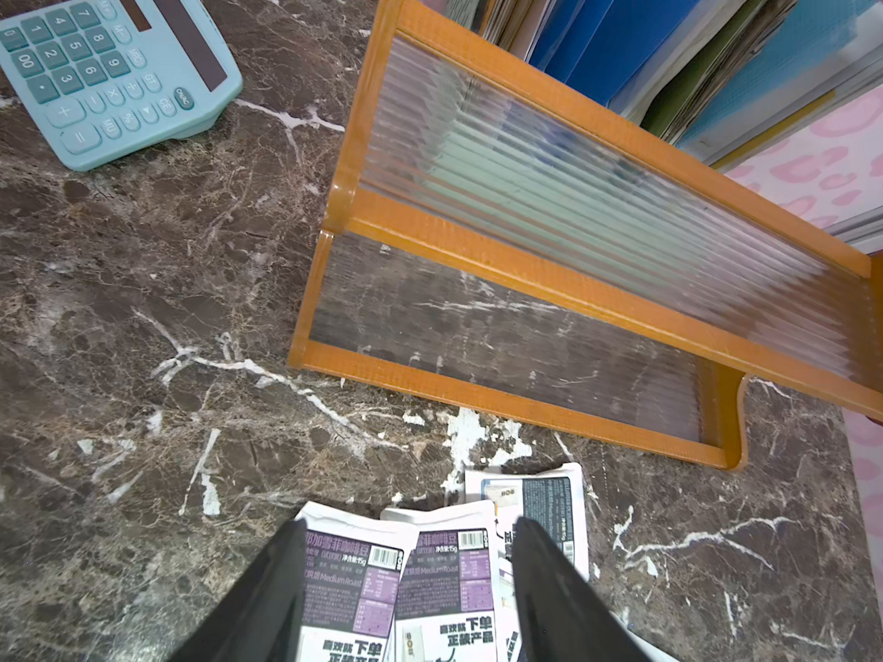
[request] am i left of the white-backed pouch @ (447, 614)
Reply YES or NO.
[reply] YES
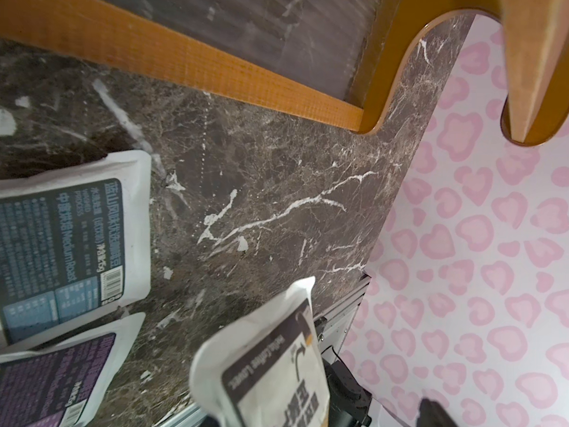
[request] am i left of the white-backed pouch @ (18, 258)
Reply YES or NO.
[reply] NO
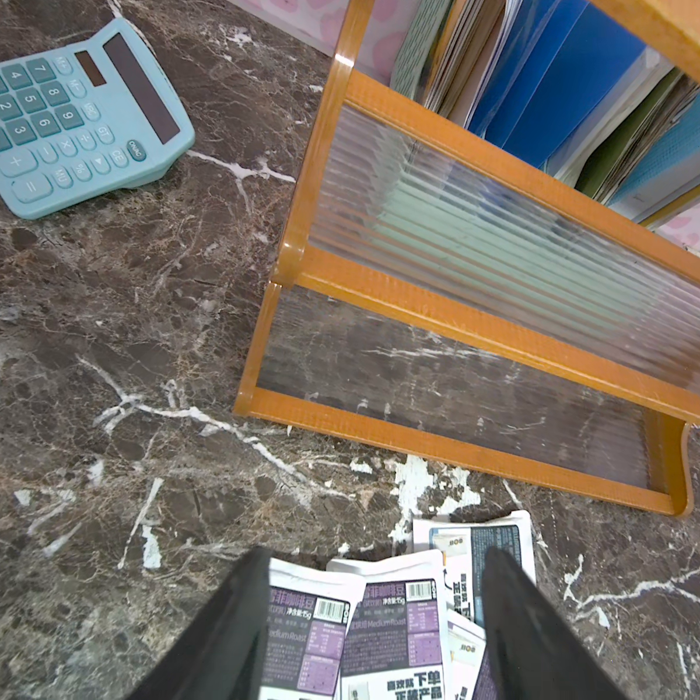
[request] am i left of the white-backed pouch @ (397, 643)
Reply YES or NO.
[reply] YES
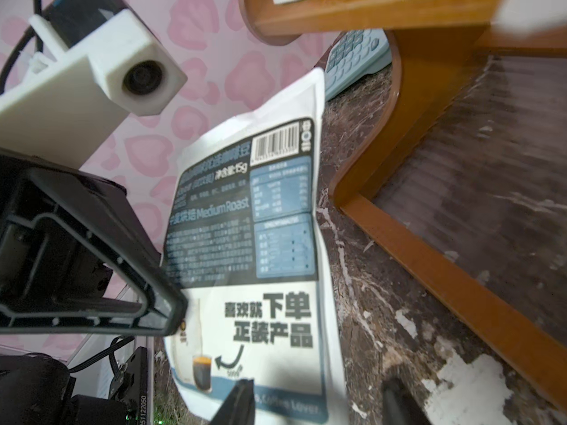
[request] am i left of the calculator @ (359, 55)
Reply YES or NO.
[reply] YES
